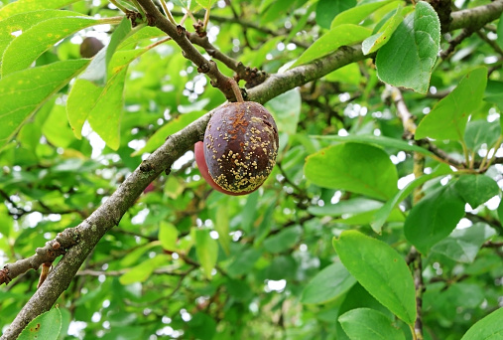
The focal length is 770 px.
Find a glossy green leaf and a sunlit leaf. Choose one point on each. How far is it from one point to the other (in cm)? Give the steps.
Glossy green leaf: pixel (379, 142), depth ≈ 38.6 cm
Sunlit leaf: pixel (379, 271), depth ≈ 35.1 cm
Offset in the image plane ≈ 6.1 cm
Depth offset = 38.6 − 35.1 = 3.5 cm
Straight-line distance = √(offset in the image plane² + depth offset²) = √(6.1² + 3.5²) = 7.0 cm
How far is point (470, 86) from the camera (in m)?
0.36
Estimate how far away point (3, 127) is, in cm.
32.3
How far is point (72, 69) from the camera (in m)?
0.33
